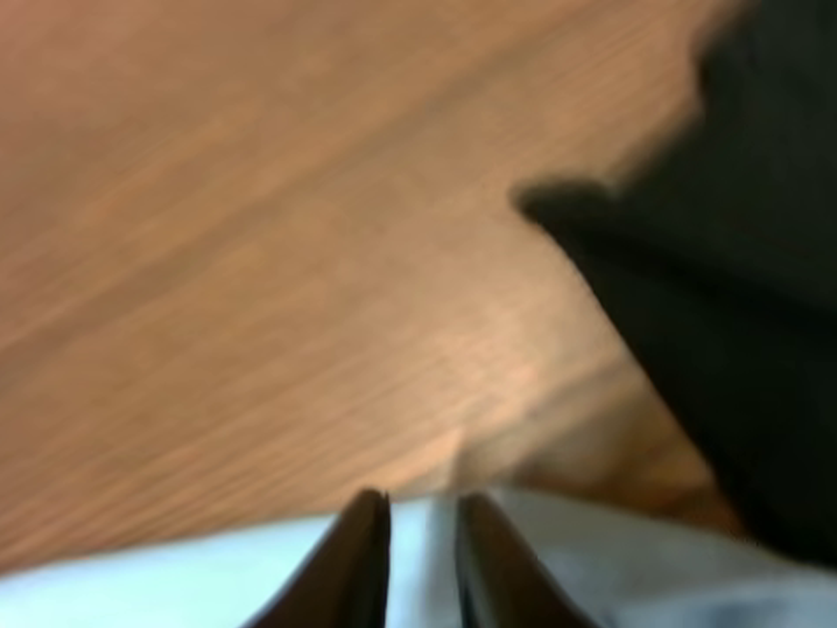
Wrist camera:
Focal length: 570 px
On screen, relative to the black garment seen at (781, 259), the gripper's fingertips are lower.
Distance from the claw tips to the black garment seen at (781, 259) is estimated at 9.2 cm.
